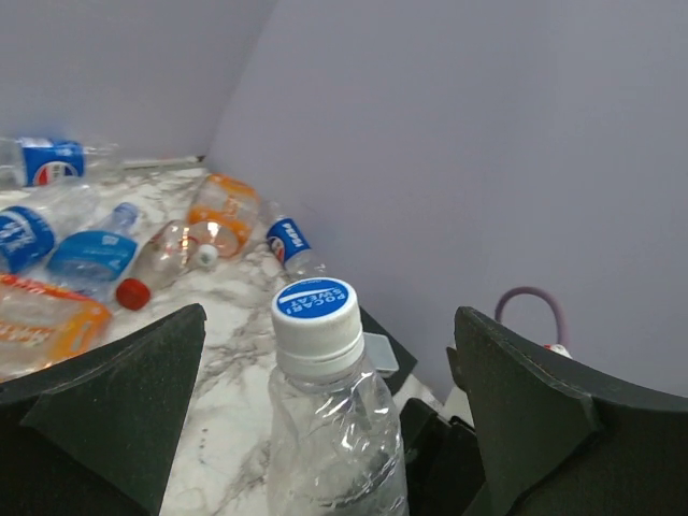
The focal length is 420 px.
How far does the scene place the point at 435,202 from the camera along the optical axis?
70.0 cm

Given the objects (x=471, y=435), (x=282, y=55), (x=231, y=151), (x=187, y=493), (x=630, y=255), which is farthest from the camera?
(x=231, y=151)

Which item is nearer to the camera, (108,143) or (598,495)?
(598,495)

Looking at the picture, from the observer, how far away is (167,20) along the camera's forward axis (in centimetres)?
61.3

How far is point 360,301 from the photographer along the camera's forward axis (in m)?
0.82

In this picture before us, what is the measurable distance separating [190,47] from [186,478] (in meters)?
0.63

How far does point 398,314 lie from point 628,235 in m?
0.39

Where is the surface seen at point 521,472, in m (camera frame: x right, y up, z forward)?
(0.039, -0.046, 0.092)

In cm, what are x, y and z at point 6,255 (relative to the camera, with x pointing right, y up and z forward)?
(-36.5, 0.9, 44.6)

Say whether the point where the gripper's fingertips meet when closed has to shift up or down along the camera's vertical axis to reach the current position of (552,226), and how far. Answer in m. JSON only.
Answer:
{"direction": "up", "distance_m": 0.074}

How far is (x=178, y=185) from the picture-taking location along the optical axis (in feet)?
2.57

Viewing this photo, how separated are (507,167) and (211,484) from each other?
1.889 ft

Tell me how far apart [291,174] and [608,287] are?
575 mm

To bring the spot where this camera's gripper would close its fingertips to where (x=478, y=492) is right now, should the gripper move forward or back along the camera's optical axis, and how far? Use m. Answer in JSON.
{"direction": "forward", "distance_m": 0.084}

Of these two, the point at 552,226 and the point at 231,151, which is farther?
the point at 231,151

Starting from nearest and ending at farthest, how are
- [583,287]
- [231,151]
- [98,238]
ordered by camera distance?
1. [98,238]
2. [583,287]
3. [231,151]

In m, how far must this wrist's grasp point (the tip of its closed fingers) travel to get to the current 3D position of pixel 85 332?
0.37

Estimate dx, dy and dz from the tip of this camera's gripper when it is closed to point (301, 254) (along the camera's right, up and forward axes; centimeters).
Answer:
(-7.6, 3.5, 61.4)

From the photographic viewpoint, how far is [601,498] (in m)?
0.07

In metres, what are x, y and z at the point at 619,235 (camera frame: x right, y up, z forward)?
(0.382, 0.038, 0.586)

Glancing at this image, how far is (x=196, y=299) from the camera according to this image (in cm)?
61.4

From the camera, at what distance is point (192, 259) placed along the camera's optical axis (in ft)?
2.08

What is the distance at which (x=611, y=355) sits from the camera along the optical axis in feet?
2.07

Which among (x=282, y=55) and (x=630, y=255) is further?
(x=282, y=55)

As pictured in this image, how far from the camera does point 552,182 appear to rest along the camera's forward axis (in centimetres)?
61.1

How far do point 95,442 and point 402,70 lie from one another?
696mm

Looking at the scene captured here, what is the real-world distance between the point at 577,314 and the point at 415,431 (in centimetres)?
48.3
